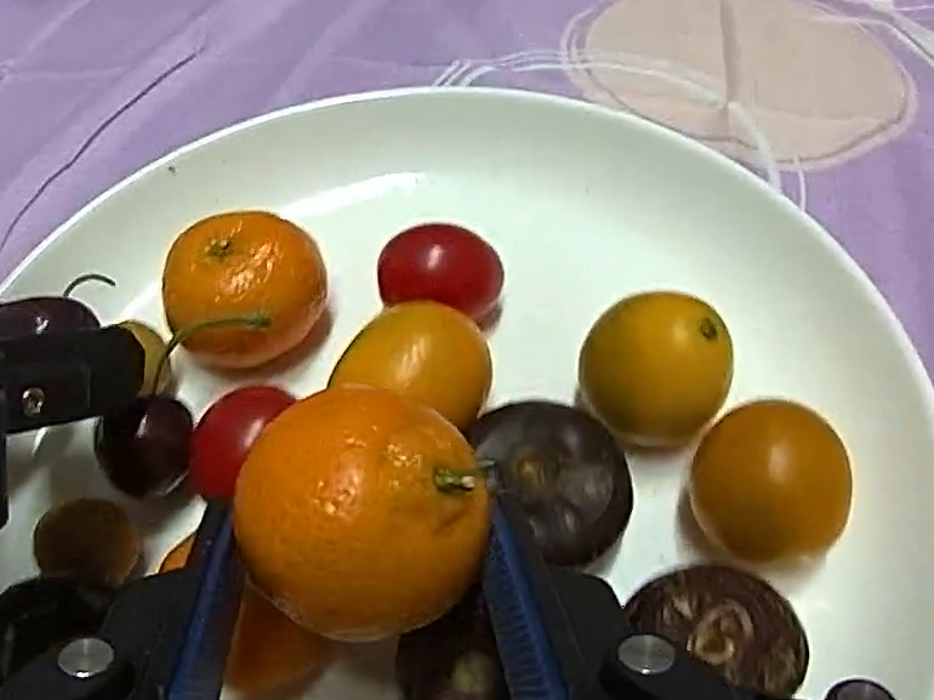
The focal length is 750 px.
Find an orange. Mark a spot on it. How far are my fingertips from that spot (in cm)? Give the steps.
Where the fingertips would meet: pixel (376, 531), depth: about 12.9 cm
Orange: pixel (362, 510), depth: about 9.9 cm
Forward = object depth - fingertip depth = 9.9 - 12.9 = -3.0 cm
Right of the fingertips: about -0.2 cm
Down from the fingertips: about -1.2 cm
Distance = sqrt(forward^2 + right^2 + down^2) = sqrt((-3.0)^2 + (-0.2)^2 + (-1.2)^2) = 3.2 cm
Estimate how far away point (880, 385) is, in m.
0.15
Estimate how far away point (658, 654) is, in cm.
7.6
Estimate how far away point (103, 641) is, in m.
0.08
